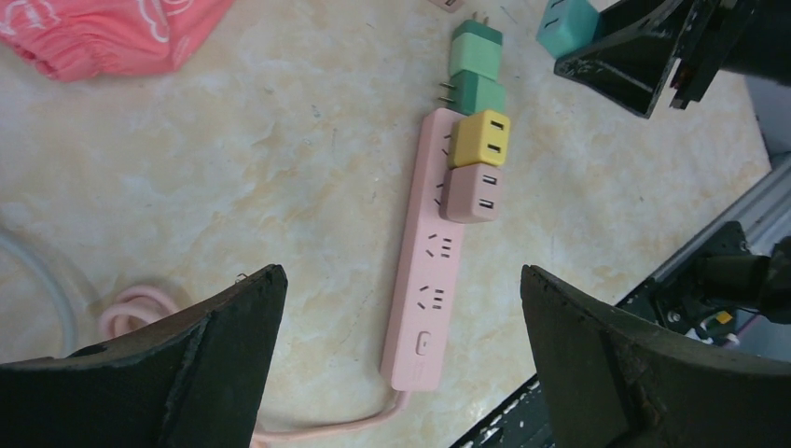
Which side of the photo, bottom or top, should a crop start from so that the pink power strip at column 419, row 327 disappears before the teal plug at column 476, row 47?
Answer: bottom
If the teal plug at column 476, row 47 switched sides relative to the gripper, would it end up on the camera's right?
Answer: no
